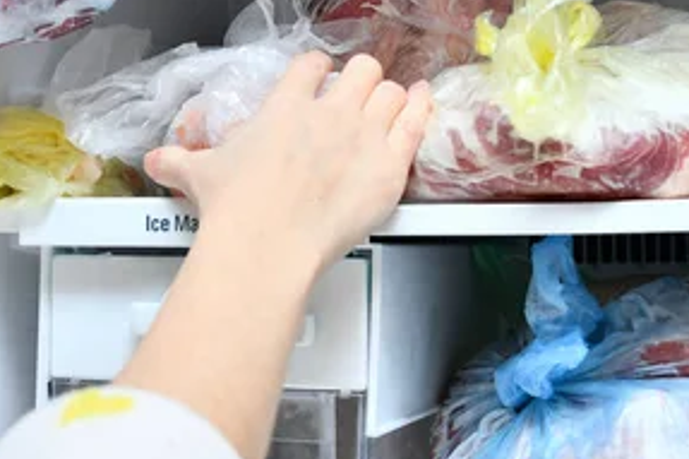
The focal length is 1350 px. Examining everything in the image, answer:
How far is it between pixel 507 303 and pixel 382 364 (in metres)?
0.27

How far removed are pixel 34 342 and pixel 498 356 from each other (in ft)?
1.03

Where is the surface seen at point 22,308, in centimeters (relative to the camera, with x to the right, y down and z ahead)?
(-22, 5, 91)

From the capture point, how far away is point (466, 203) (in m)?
0.73

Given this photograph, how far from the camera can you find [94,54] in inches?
34.6

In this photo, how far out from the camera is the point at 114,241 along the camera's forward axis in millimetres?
776

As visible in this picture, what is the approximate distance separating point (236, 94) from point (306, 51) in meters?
0.07

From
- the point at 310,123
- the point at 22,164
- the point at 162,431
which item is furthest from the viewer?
the point at 22,164

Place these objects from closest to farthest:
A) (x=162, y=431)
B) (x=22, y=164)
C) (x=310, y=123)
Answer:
1. (x=162, y=431)
2. (x=310, y=123)
3. (x=22, y=164)

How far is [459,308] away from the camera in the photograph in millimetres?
946

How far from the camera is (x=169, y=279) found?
80cm

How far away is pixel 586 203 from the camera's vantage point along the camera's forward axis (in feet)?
2.30

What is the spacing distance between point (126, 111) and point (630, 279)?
37 cm

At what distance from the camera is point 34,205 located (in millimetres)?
791

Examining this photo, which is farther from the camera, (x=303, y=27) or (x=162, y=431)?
(x=303, y=27)

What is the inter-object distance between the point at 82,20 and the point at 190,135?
0.30 ft

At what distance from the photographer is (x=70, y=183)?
0.81 metres

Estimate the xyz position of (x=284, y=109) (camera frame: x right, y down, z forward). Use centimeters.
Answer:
(-3, -6, 69)

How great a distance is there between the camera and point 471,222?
71 centimetres

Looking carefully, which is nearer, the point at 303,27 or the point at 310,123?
the point at 310,123

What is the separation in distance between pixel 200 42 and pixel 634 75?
49 centimetres

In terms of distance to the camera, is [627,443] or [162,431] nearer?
[162,431]

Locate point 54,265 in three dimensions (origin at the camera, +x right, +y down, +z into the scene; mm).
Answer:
(-175, 22, 818)
